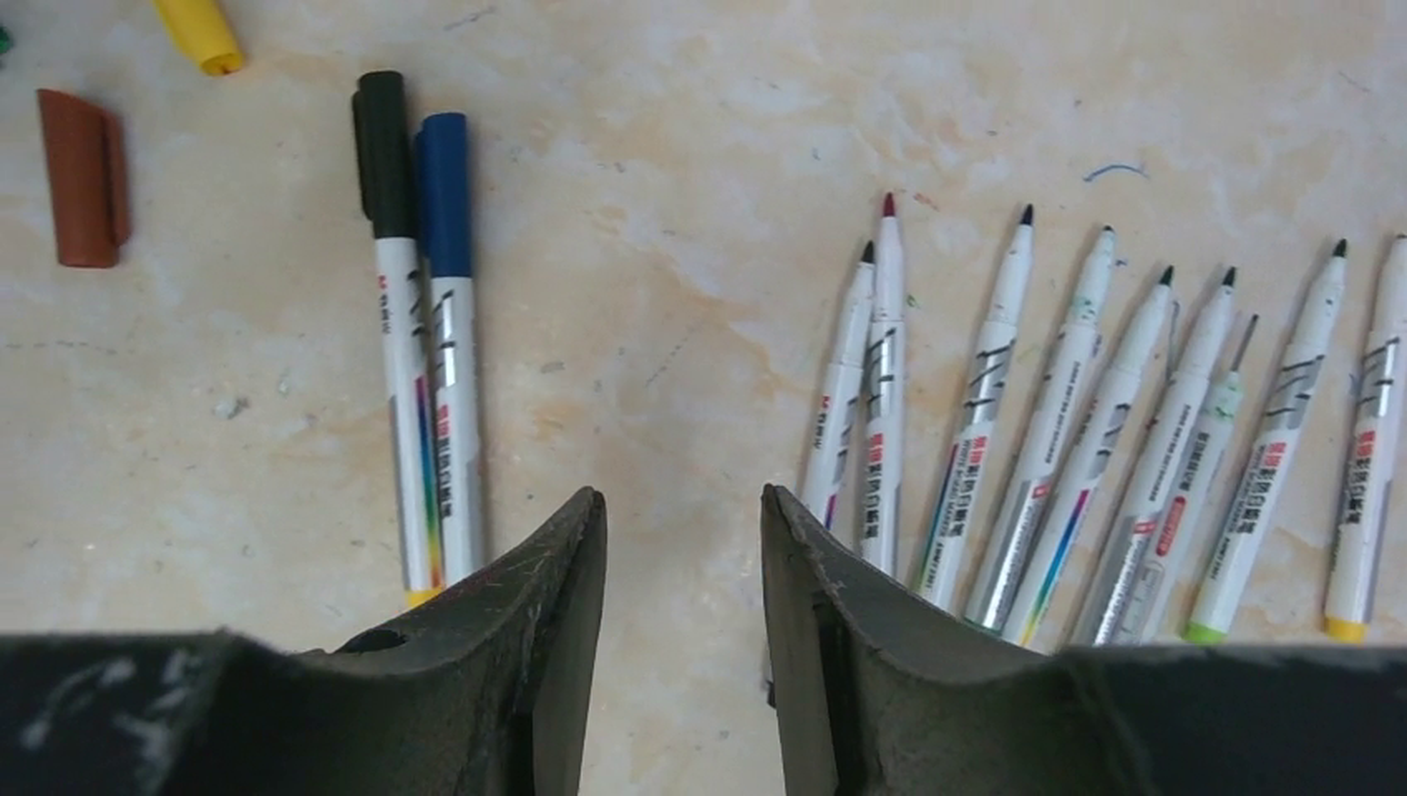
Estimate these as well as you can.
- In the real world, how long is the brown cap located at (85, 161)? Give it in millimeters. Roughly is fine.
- 40 mm
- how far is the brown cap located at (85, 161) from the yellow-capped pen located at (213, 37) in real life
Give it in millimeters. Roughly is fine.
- 43 mm
